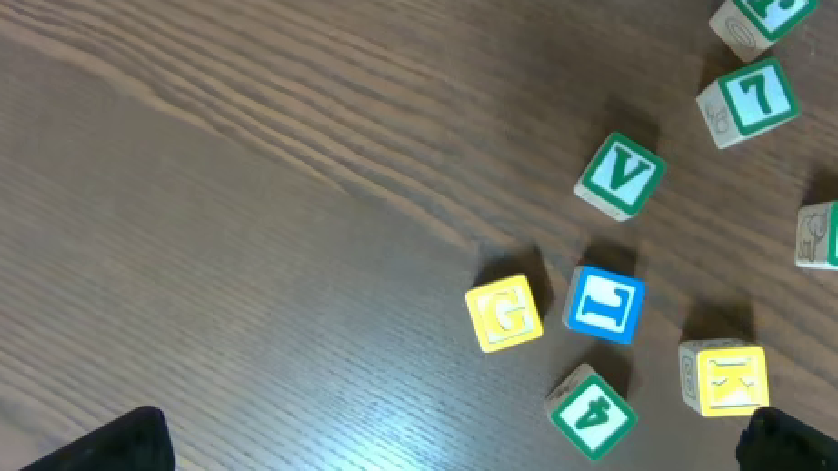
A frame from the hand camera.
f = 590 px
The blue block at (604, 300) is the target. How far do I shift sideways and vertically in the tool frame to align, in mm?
right: 72; down: 74
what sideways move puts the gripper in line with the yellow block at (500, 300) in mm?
right: 24
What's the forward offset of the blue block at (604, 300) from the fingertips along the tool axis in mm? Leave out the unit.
160
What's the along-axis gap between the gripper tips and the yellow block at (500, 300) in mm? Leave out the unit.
164
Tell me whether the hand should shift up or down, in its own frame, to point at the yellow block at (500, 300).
down
